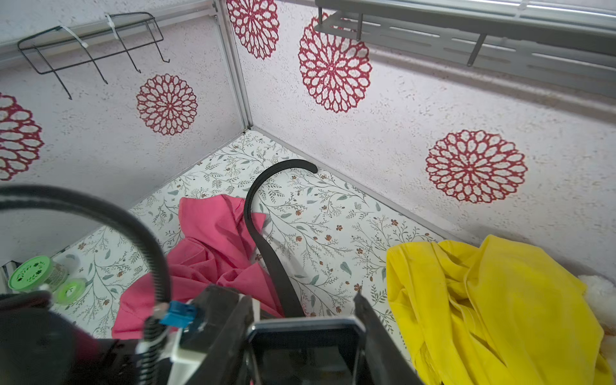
- Pixel 432,199 or the silver buckle at 303,325: which one is farther away from the camera?
- pixel 432,199
- Pixel 332,346 or pixel 322,231: which one is farther away from the camera?
- pixel 322,231
- Pixel 450,196 or pixel 250,201: which one is farther away from the camera?
- pixel 250,201
- Tell me how far into the scene pixel 73,284 sits, measured from the camera. In m, please. A rough figure will do.
- 0.49 meters
- Tell me the distance from the viewpoint to pixel 140,59. In m, please. A rough figure will do.
- 0.56 meters
